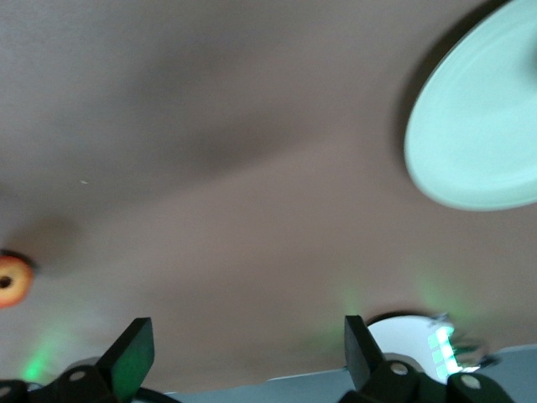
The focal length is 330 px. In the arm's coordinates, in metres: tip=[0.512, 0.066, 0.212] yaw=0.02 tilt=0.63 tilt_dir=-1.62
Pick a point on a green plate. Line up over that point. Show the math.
Green plate: at (478, 134)
Where the gripper would land: (266, 115)
Offset right in the picture ≈ 0.214 m
Offset up in the picture ≈ -0.015 m
Picture right, in the arm's axes = (cos(yaw), sin(yaw)) = (cos(0.02), sin(0.02)) = (1.000, 0.020)
Picture up, in the arm's axes = (-sin(yaw), cos(yaw)) = (-0.020, 1.000)
Move = offset right × picture right + offset up × picture up = 0.214 × (1.000, 0.020) + (-0.015) × (-0.020, 1.000) = (0.214, -0.011) m
Target = tip + move = (0.512, 0.066) + (0.214, -0.011) = (0.726, 0.055) m
Distance to move = √(0.214² + (-0.011)²) = 0.214 m
Lined up before moving (within 0.02 m)? 0.214 ≥ 0.02, so no
